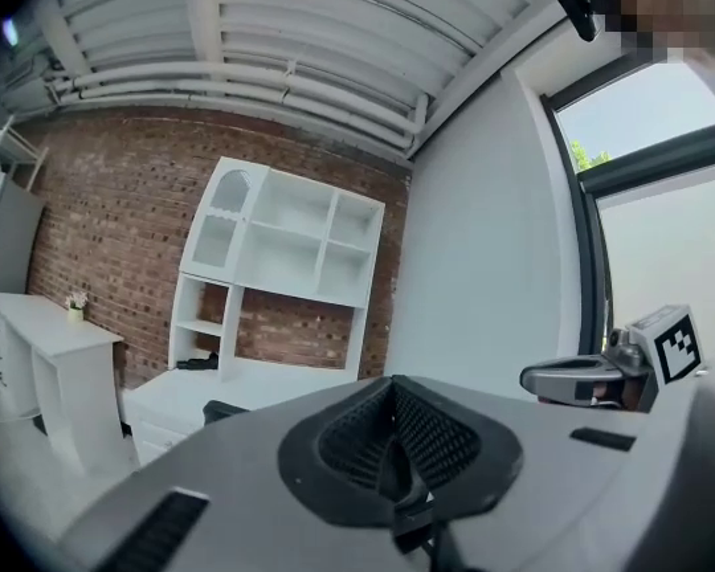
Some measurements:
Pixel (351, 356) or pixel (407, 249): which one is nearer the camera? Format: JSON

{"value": "pixel (351, 356)"}

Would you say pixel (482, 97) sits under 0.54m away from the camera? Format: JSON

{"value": false}

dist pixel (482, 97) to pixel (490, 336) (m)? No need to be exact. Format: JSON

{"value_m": 1.37}

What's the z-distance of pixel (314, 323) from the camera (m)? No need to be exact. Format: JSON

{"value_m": 1.32}

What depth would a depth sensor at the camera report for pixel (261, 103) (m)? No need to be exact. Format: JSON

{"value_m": 1.06}

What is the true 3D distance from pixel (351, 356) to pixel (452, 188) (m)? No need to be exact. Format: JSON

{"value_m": 1.17}

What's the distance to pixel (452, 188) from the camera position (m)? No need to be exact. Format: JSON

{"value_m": 0.99}

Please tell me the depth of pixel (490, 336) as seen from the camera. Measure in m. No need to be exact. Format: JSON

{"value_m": 0.63}

